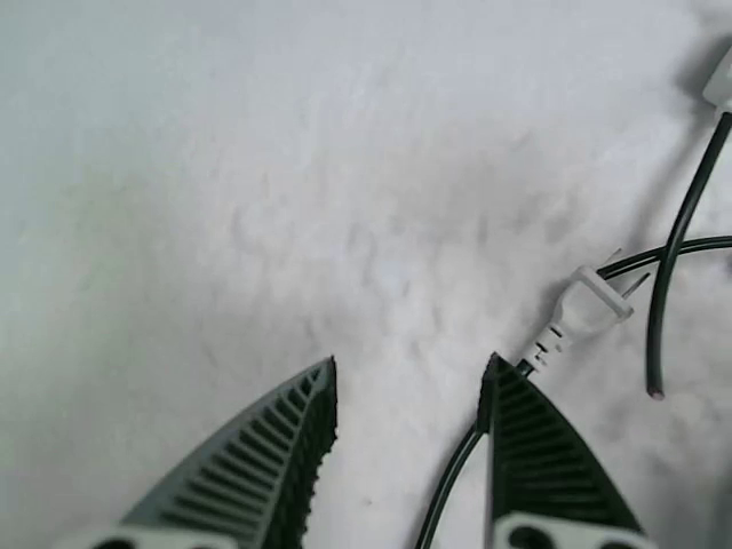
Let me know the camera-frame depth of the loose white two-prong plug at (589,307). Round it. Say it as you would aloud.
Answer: eighteen centimetres
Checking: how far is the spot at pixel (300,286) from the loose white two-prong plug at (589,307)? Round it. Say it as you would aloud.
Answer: ten centimetres
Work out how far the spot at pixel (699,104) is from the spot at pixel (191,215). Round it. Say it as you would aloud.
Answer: twenty-one centimetres
